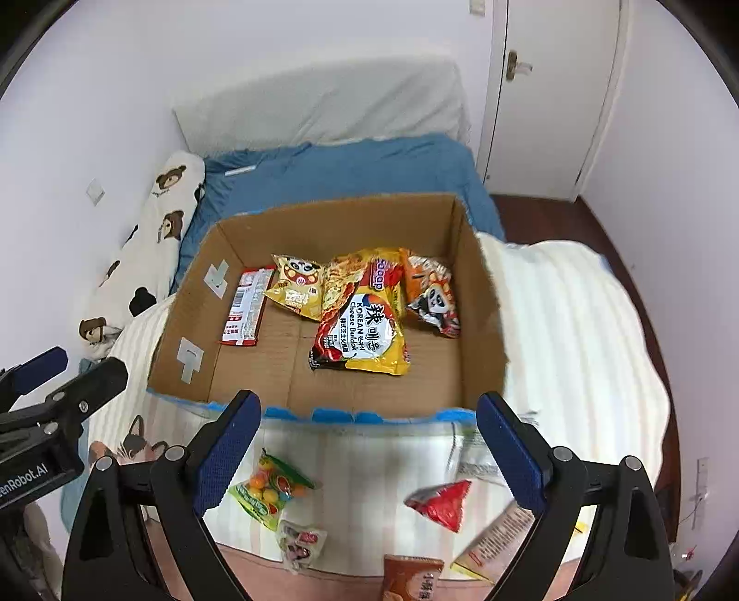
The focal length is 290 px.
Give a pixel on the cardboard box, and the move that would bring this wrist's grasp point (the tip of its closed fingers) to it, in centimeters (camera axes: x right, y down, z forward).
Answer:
[481,296], offset (10.2, -5.3, 11.8)

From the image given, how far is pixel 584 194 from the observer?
152.8 cm

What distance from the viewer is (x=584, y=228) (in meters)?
1.48

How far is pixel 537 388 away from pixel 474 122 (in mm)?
1557

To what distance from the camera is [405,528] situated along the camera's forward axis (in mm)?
227

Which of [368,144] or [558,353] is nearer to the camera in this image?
[558,353]

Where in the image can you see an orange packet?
(414,578)

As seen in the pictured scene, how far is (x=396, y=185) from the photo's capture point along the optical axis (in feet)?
3.33

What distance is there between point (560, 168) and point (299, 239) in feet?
6.42

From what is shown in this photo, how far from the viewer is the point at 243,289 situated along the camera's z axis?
394mm

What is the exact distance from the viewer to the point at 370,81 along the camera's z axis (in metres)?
1.01

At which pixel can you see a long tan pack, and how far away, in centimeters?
[497,539], 19.5 centimeters

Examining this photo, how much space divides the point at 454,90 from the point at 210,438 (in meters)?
1.55

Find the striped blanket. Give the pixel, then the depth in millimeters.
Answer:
[370,458], 269 millimeters

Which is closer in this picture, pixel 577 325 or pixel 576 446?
pixel 576 446

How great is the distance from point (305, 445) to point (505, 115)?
1.75 m

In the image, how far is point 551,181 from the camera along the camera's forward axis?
5.013 feet

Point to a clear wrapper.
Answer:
[476, 456]

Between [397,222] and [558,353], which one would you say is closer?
[558,353]

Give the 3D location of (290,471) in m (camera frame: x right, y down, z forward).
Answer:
(-0.084, 0.170, 0.269)

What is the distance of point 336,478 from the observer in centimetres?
26.2

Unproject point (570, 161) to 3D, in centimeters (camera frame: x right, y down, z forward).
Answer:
(136.2, -103.0, 135.3)

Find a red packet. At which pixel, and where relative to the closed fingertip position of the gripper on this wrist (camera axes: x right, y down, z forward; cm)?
[441, 504], offset (6.9, 14.3, 9.2)
